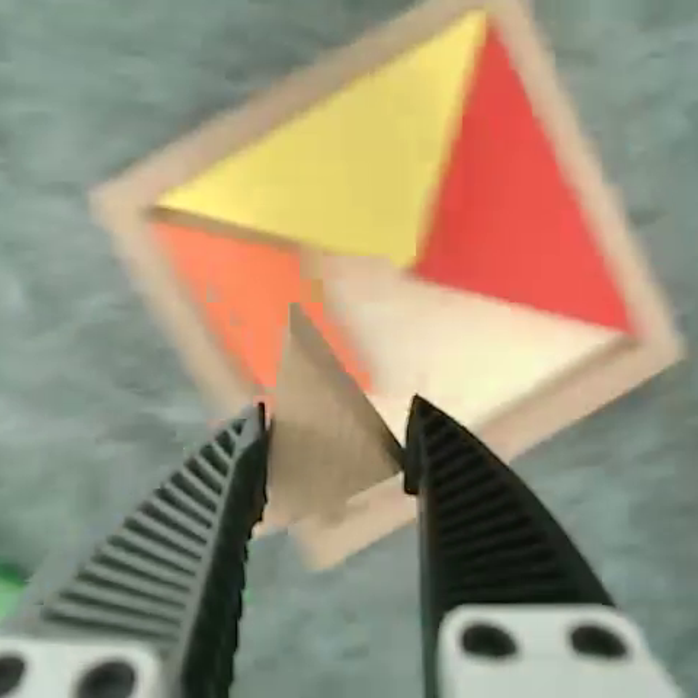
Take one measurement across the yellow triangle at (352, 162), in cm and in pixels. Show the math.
Physical size ≈ 4.6 cm
Endpoints: (318, 104), (412, 261)
Size in pixels = sqrt((412 - 318)^2 + (261 - 104)^2) = 183 px
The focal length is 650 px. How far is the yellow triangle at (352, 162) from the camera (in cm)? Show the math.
Distance from the camera = focal length * physical size / size in pixels = 650 * 4.6 / 183 = 16.3 cm
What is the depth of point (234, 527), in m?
0.10
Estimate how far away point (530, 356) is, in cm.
18.7
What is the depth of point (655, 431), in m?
0.20
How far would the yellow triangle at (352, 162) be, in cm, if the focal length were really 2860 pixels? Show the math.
Distance from the camera = focal length * physical size / size in pixels = 2860 * 4.6 / 183 = 71.9 cm
